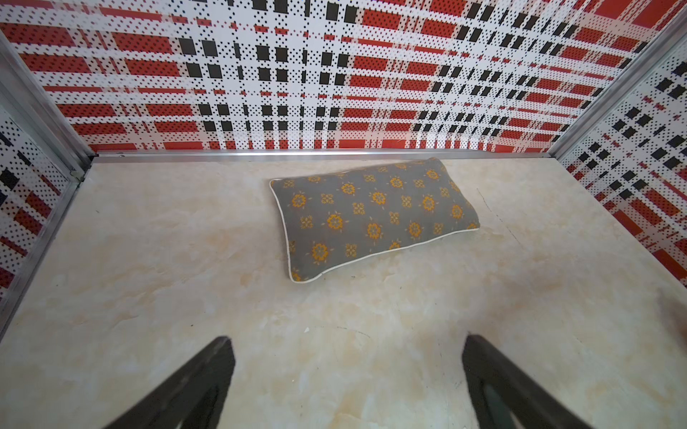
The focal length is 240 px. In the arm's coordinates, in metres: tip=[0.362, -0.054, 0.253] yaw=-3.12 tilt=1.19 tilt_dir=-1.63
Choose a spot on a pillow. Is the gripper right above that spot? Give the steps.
Pillow: pixel (354, 215)
Going straight down, the gripper lands at: (308, 405)
Offset right in the picture: about 0.046 m
Offset up in the picture: about 0.218 m
Picture right, in the arm's axes = (cos(yaw), sin(yaw)) = (cos(-3.12), sin(-3.12)) = (-1.000, -0.022)
Picture up, in the arm's axes = (-sin(yaw), cos(yaw)) = (0.022, -1.000)
Move = offset right * picture right + offset up * picture up = 0.046 * (-1.000, -0.022) + 0.218 * (0.022, -1.000) = (-0.041, -0.219) m
New position = tip + move = (0.362, -0.054) + (-0.041, -0.219) = (0.321, -0.273) m
Length of the move = sqrt((-0.041)^2 + (-0.219)^2) = 0.223 m
Lined up (within 0.02 m)? 0.223 >= 0.02, so no
